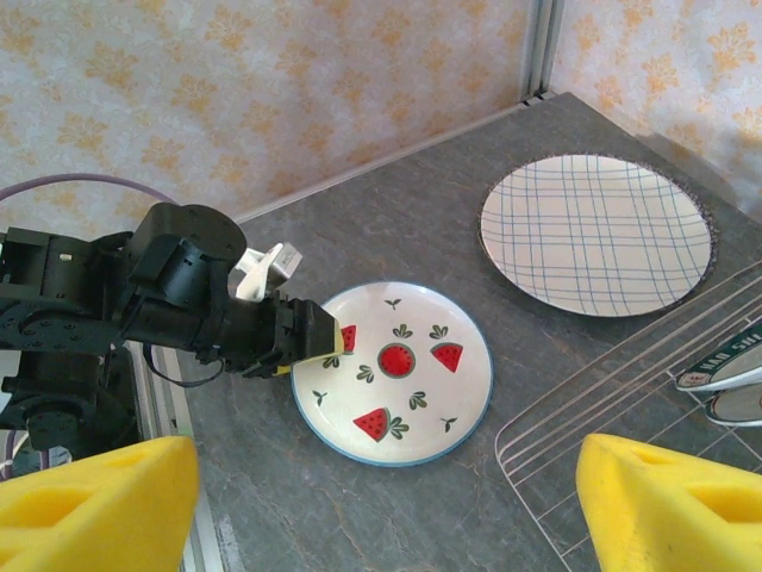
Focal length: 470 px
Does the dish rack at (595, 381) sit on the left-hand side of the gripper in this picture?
nope
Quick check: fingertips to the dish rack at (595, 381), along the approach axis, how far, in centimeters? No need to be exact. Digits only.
31
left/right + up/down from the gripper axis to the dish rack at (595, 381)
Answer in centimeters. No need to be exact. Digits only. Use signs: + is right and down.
(21, 22)
